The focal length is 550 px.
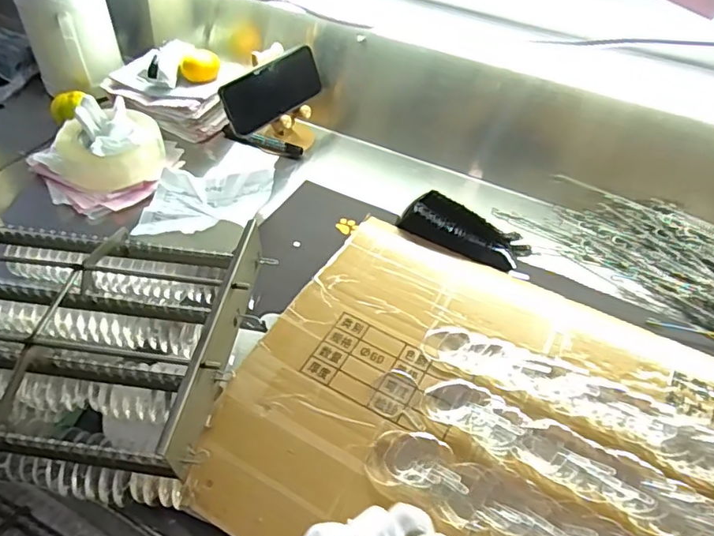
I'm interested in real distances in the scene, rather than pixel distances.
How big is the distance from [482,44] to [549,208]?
0.267 metres

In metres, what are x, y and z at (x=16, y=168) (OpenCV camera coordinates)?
(-0.529, -0.154, 0.851)

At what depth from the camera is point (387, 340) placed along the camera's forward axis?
23.62 inches

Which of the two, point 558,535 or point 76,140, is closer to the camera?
point 558,535

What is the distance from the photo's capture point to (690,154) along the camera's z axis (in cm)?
80.3

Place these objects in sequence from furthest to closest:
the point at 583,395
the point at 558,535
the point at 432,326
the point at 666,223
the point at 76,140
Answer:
the point at 76,140 → the point at 666,223 → the point at 432,326 → the point at 583,395 → the point at 558,535

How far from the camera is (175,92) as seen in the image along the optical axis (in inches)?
34.02

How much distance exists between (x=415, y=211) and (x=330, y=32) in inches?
11.83

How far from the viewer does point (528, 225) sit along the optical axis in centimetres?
75.0

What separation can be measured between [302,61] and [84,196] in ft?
1.186

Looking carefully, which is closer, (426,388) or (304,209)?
(426,388)

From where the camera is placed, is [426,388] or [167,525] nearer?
[167,525]

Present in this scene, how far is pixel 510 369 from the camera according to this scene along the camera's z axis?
22.28 inches

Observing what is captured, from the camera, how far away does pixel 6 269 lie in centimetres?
63.2

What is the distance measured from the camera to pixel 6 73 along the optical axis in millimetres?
928

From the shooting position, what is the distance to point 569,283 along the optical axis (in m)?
0.684

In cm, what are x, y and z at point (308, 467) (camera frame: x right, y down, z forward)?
(-4.4, 18.2, 49.9)

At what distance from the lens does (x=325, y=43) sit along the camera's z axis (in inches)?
31.96

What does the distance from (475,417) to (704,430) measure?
21.6 centimetres

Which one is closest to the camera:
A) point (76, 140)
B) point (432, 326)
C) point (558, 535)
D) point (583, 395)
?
point (558, 535)

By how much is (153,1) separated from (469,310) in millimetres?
760

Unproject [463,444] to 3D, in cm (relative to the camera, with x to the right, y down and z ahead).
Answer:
(10.1, 16.8, 52.1)

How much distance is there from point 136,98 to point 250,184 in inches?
11.15
